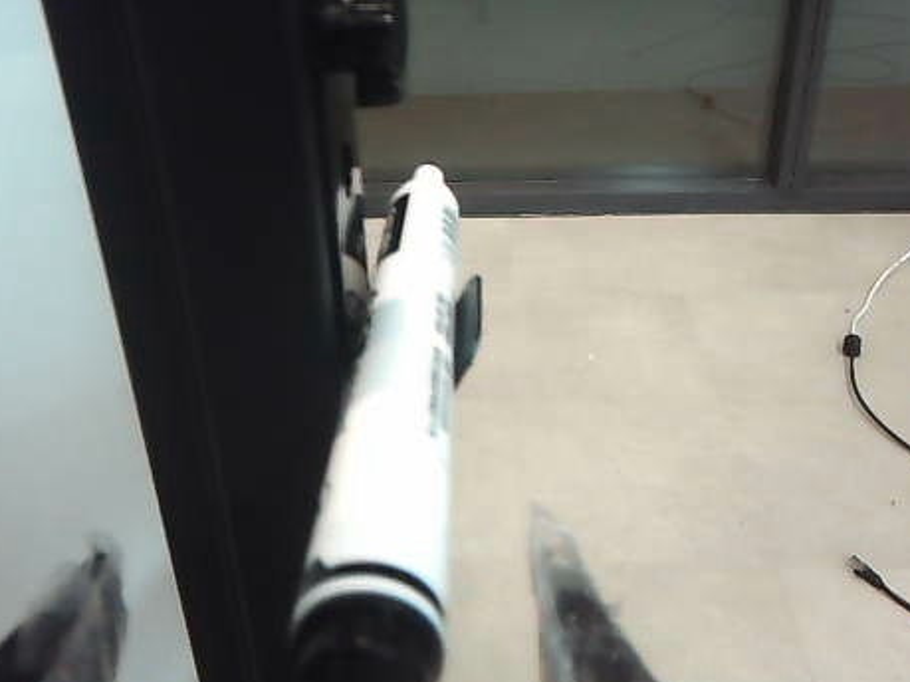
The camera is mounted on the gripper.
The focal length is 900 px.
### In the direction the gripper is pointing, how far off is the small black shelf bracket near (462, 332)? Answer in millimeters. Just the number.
54

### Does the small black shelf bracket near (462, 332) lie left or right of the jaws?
right

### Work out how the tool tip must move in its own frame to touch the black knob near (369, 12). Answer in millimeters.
3 right, then 44 up, then 50 forward

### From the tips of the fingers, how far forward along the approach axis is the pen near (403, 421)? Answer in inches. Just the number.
0.9

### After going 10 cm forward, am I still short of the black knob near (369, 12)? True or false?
false

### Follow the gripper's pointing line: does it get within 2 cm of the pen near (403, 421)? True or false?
true

